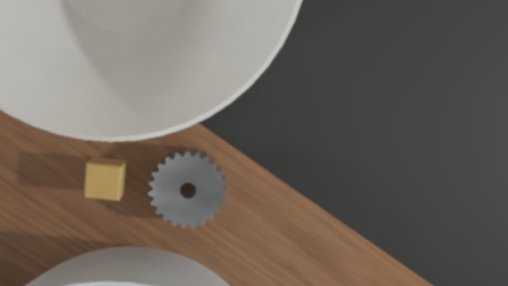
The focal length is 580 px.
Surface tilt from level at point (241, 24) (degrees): 53 deg
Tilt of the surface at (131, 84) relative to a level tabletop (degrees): 53 deg
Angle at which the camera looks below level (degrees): 81 deg
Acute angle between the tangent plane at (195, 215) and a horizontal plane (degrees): 0 deg
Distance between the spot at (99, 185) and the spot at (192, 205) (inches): 1.9 in
